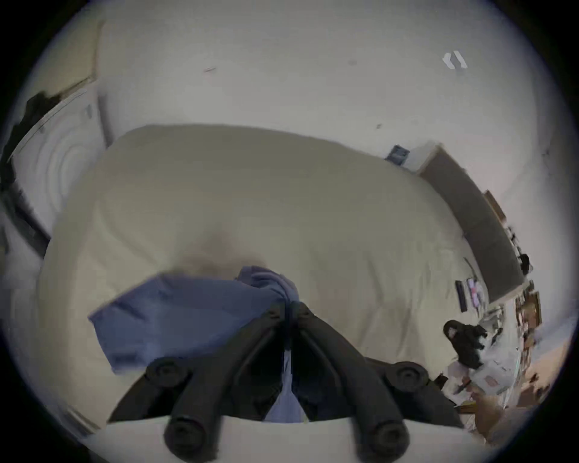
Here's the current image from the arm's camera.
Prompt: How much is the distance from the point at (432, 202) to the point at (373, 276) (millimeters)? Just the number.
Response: 852

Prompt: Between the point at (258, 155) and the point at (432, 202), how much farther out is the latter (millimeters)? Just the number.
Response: 236

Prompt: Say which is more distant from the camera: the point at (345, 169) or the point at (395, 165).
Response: point at (395, 165)

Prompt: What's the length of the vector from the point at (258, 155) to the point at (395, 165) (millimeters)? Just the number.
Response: 995

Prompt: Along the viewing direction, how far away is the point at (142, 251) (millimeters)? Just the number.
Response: 272

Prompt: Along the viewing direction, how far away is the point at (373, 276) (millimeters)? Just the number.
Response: 400

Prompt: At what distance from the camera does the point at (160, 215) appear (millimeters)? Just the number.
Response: 333

